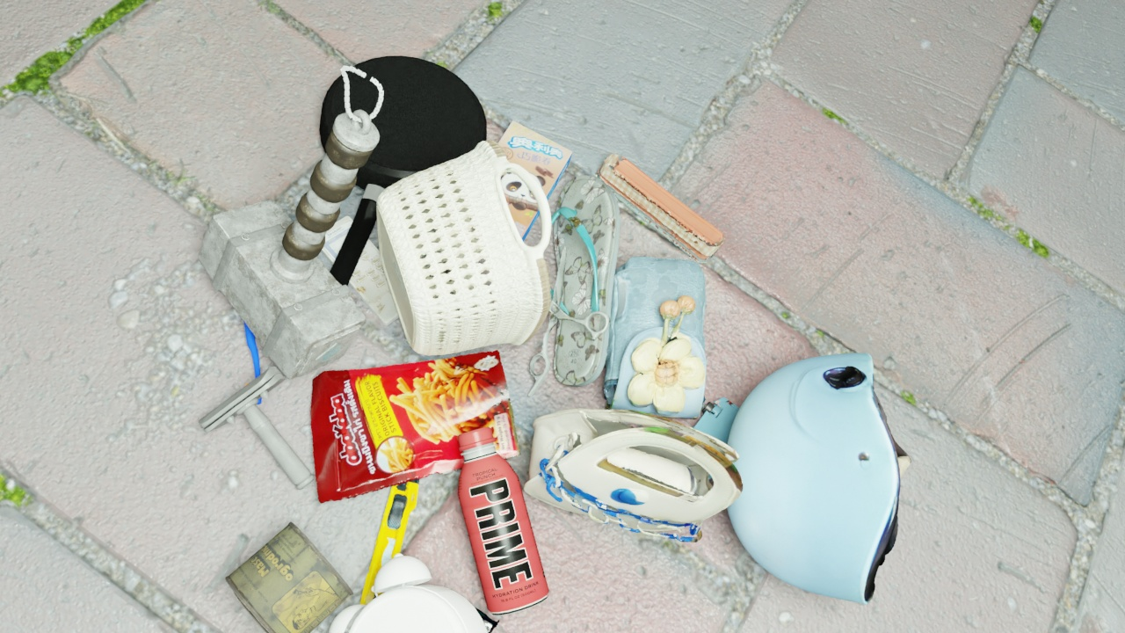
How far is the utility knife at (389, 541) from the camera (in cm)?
80.5
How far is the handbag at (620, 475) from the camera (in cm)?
78.2
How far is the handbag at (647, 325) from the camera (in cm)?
90.3
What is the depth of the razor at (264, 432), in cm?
80.6
